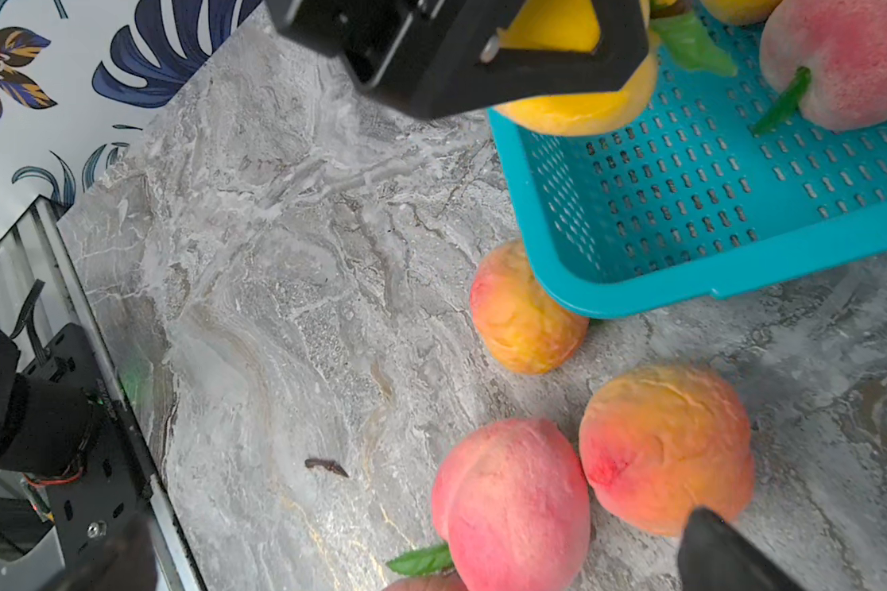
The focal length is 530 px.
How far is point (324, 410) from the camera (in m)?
0.364
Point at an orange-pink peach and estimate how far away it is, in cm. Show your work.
Pixel: (666, 441)
Opposite edges: (585, 473), (749, 424)
Size in the image = sqrt((749 - 585)**2 + (473 - 424)**2) = 171 px
Physical size ~ 7.0 cm
Depth = focal length * physical size / size in the image = 530 * 7.0 / 171 = 21.7 cm
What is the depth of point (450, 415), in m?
0.328
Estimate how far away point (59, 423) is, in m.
0.401
